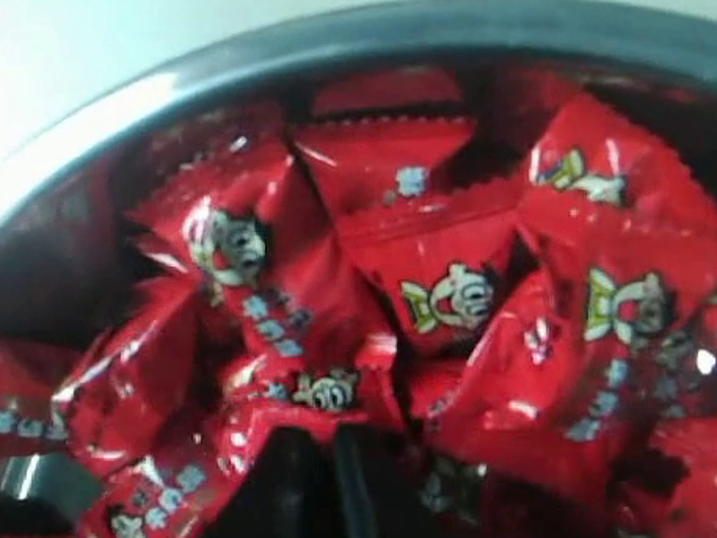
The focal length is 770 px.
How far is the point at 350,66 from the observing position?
4.39 inches

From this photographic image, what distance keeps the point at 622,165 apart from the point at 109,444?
9.3 cm

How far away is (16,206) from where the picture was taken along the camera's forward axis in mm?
120

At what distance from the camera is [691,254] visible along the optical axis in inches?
4.43

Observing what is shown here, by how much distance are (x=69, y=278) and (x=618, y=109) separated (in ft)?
0.313

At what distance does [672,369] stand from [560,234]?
0.100ft

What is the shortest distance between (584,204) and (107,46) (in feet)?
0.326

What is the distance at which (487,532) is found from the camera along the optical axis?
12.1 cm

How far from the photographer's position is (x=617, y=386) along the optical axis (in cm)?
11.1

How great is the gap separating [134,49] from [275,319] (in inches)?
2.75

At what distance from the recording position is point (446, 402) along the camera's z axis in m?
0.121

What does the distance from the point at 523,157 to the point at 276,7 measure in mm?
58

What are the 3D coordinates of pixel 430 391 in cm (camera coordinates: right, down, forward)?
(1.2, 2.0, 12.5)

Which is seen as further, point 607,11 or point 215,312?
point 215,312

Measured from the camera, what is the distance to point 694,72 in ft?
0.335

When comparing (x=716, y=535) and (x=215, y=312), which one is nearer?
(x=716, y=535)

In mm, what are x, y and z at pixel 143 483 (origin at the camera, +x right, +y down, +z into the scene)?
(-38, 38, 135)

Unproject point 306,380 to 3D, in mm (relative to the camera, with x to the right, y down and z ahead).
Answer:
(-8, 18, 126)

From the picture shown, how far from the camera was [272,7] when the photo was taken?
14.9 cm

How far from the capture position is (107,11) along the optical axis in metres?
0.154
